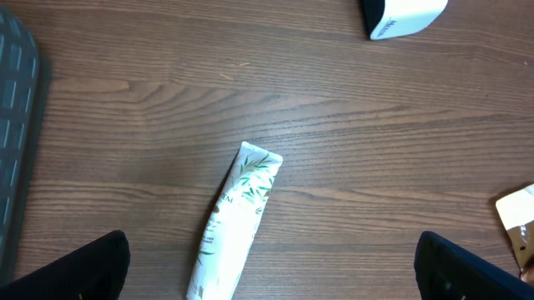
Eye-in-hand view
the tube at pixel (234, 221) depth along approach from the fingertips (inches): 6.2
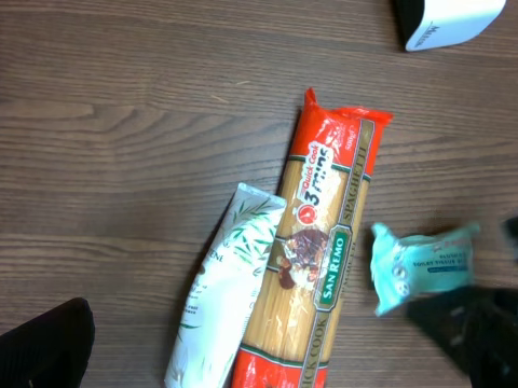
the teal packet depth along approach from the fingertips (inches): 7.7
